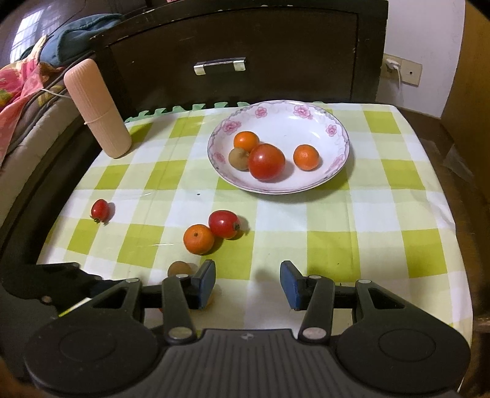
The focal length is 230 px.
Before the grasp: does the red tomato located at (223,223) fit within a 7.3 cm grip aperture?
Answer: Yes
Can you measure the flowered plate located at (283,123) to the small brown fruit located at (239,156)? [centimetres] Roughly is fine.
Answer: Approx. 11 cm
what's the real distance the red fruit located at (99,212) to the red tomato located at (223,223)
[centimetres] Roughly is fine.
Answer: Approx. 18 cm
